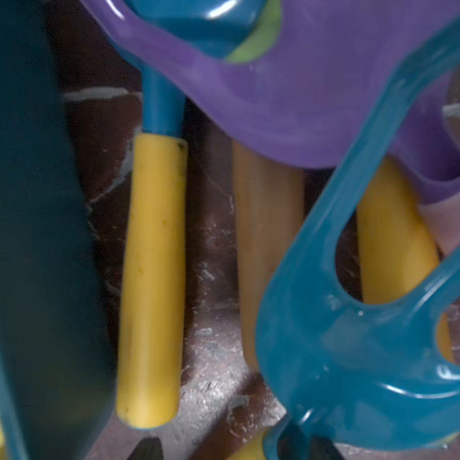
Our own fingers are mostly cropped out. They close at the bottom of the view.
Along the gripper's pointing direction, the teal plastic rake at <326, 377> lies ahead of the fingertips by 0.6 centimeters.
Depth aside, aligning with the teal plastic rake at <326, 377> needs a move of 2.6 centimeters right and 2.3 centimeters up.
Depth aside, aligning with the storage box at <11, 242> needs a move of 5.8 centimeters left and 5.8 centimeters up.
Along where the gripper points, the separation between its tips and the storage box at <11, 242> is 1.4 centimeters.
